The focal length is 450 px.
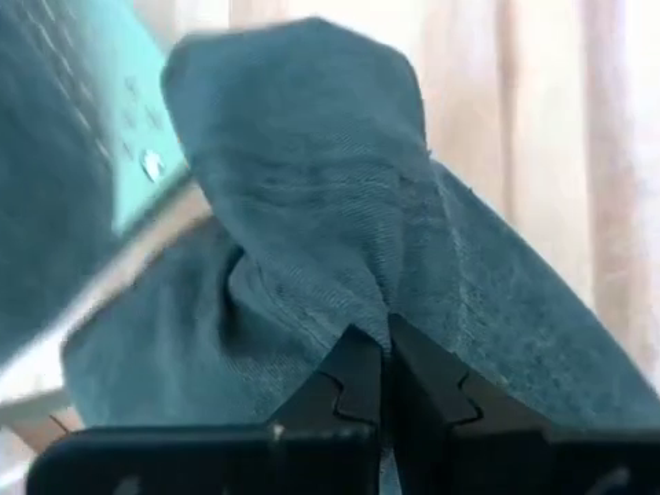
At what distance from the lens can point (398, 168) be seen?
0.374ft

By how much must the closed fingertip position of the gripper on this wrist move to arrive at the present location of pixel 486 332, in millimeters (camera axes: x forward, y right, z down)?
(1, 28, 1)

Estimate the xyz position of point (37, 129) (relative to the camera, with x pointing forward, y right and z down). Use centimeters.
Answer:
(15.7, -10.3, -4.1)

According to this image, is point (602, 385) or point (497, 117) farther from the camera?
point (497, 117)

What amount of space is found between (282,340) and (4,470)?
15.65 inches

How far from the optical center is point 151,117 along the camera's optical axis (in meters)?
0.168

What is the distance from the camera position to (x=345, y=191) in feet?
0.358

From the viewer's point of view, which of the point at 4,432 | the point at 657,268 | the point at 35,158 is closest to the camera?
the point at 35,158

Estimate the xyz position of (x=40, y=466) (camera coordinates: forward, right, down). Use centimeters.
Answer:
(3.6, -2.4, 1.8)

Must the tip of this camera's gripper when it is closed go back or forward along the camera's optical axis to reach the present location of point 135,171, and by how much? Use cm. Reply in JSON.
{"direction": "forward", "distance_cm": 6.0}

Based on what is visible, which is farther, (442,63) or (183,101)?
(442,63)

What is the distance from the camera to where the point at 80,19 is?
0.583ft

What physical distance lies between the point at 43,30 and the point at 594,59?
284mm

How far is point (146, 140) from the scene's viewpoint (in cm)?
16.8

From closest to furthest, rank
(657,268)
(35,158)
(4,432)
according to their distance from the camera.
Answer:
(35,158) < (657,268) < (4,432)

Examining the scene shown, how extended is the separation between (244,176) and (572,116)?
23.7cm

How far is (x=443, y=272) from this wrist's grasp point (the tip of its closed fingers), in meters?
0.022

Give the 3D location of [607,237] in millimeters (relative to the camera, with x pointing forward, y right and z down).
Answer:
(259, 163, -6)

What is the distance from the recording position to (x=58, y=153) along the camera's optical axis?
0.526ft

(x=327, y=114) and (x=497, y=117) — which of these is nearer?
(x=327, y=114)

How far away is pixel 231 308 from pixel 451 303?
2.28 inches

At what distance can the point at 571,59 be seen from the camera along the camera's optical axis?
266 mm

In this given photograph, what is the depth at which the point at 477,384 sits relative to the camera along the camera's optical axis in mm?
69

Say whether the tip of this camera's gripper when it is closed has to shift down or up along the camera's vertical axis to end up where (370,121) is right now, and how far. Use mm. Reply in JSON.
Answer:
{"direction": "up", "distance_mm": 53}

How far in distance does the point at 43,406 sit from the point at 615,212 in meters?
0.447

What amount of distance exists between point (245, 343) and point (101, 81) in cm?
12.7

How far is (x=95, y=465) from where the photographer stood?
0.036 meters
